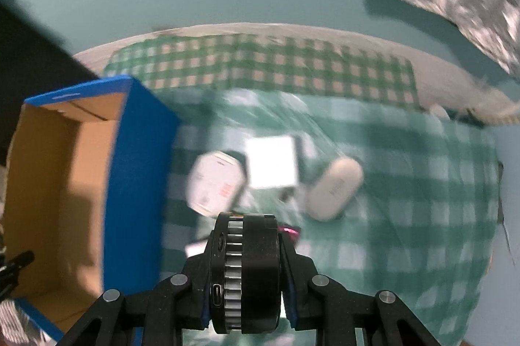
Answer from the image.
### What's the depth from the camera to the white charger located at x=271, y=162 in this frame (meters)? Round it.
0.22 m

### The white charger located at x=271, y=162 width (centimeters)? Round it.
5 cm

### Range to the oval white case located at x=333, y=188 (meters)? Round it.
0.21 m

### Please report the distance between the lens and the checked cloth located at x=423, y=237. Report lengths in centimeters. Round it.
22 cm

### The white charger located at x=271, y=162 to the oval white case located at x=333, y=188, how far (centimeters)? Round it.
7 cm

